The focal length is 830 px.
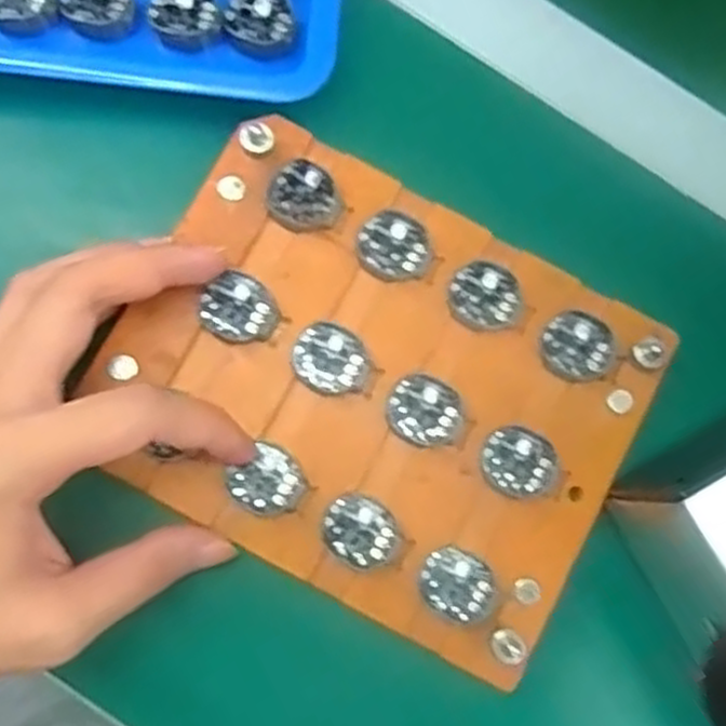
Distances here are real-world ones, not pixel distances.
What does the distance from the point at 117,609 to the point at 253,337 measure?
0.341ft

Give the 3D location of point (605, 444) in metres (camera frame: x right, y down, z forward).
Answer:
(0.091, 0.031, 0.311)

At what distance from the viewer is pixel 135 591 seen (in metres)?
0.277

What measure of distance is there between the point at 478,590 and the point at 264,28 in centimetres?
23.1

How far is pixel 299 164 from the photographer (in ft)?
1.002

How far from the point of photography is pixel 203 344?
30.7 centimetres

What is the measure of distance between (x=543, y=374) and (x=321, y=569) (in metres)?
0.110

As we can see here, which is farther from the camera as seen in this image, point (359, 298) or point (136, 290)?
point (359, 298)

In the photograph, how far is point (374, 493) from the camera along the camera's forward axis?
30.2cm

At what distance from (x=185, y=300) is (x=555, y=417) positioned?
5.69 inches

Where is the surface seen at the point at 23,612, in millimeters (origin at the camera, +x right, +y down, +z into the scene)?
(-102, 75, 251)

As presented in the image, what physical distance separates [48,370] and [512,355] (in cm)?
16.4

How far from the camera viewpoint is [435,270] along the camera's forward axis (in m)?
0.314

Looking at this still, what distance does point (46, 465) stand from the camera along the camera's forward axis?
0.246 m

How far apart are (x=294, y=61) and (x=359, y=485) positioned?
16.6cm

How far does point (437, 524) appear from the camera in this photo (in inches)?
11.85

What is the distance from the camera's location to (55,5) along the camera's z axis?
0.326 meters

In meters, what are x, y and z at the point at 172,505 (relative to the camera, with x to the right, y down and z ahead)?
(-0.067, 0.050, 0.295)

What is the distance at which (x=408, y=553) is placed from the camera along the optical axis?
29.9cm

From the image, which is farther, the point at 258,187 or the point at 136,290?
the point at 258,187
